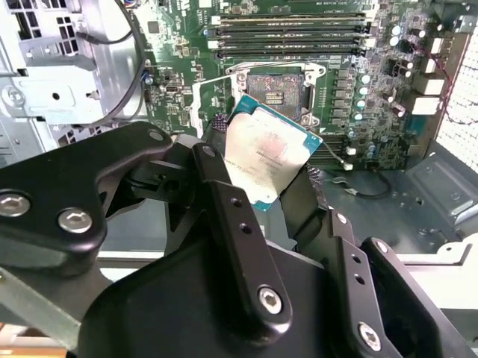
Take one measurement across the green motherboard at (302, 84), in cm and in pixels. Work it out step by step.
Physical size ≈ 28.0 cm
Endpoints: (146, 84), (412, 84)
Size in pixels = 412 − 146 = 266 px
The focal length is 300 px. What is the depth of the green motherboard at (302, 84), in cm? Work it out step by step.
Depth = focal length × physical size / size in pixels = 300 × 28.0 / 266 = 31.6 cm
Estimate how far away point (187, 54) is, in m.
0.301
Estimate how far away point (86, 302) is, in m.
0.060
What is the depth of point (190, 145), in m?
0.120
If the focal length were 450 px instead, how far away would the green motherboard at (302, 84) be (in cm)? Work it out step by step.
Depth = focal length × physical size / size in pixels = 450 × 28.0 / 266 = 47.4 cm
